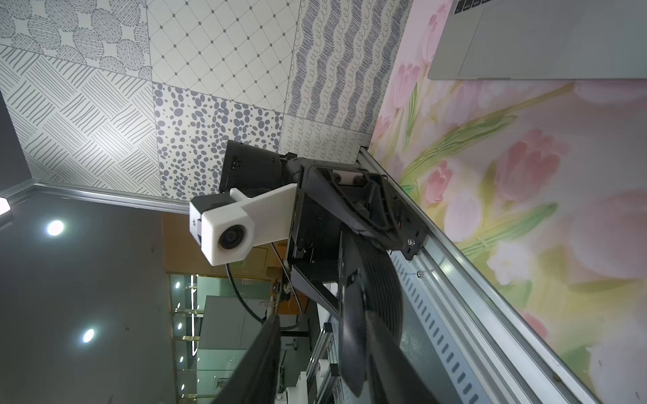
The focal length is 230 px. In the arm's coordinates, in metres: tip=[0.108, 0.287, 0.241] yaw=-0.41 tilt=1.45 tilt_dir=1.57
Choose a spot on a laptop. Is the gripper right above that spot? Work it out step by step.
Laptop: at (504, 38)
Going straight down, the gripper lands at: (401, 332)
Offset right in the picture ≈ 0.069 m
Offset up in the picture ≈ 0.303 m
Picture right, in the arm's axes = (cos(yaw), sin(yaw)) = (cos(-0.41), sin(-0.41)) = (0.917, -0.399)
Picture up, in the arm's axes = (-sin(yaw), cos(yaw)) = (0.399, 0.917)
Move = offset right × picture right + offset up × picture up = 0.069 × (0.917, -0.399) + 0.303 × (0.399, 0.917) = (0.184, 0.250) m
New position = tip + move = (0.108, 0.287) + (0.184, 0.250) = (0.292, 0.537) m
Length of the move = √(0.184² + 0.250²) = 0.310 m
Lined up (within 0.02 m)? 0.310 ≥ 0.02, so no
